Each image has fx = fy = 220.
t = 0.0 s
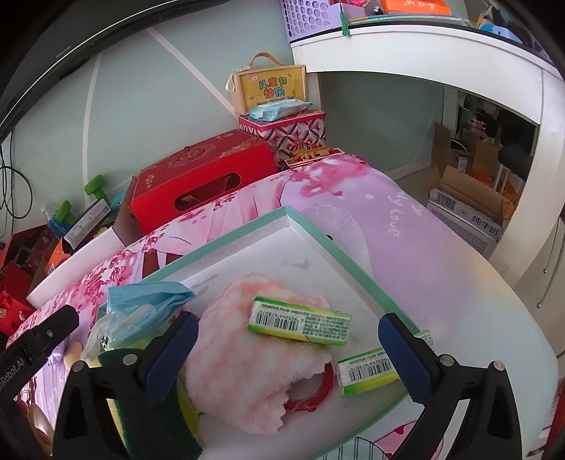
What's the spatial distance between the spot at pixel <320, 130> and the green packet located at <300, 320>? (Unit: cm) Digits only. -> 57
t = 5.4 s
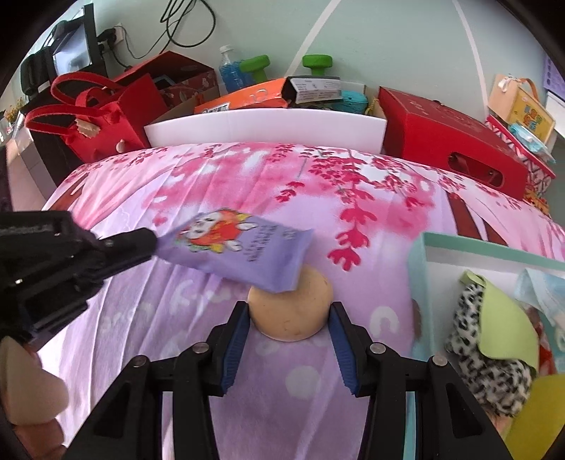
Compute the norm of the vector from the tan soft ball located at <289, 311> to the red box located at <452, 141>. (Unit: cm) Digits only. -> 37
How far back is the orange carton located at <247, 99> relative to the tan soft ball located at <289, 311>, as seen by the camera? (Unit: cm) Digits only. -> 15
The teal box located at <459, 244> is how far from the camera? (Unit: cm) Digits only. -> 12
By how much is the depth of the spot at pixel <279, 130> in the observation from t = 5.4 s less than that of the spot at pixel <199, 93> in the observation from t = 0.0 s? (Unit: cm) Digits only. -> 22
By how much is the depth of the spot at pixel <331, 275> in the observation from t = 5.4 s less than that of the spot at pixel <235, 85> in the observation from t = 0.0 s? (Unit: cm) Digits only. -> 31
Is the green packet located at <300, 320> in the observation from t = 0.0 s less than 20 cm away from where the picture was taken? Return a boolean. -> true
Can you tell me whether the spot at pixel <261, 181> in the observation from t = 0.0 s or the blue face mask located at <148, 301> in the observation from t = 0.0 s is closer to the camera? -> blue face mask located at <148, 301> in the observation from t = 0.0 s
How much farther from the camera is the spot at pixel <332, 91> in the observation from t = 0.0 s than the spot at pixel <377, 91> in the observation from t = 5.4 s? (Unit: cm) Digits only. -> 25
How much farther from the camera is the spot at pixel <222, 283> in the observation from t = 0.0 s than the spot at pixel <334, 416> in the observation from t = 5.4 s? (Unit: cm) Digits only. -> 15
